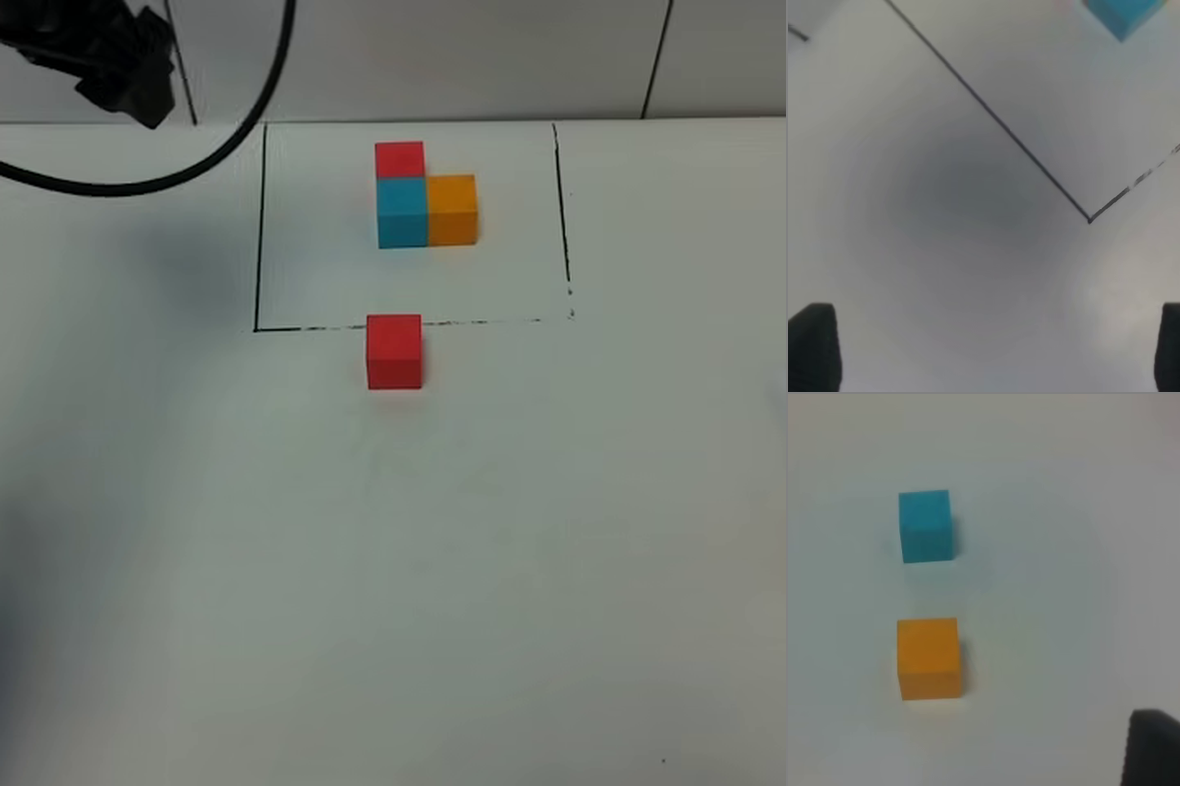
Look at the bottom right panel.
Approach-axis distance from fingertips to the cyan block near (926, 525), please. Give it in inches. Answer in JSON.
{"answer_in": 12.7}
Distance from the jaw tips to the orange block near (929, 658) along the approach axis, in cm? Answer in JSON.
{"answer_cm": 22.3}
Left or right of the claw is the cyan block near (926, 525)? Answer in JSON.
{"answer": "right"}
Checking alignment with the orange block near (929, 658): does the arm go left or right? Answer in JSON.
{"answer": "right"}
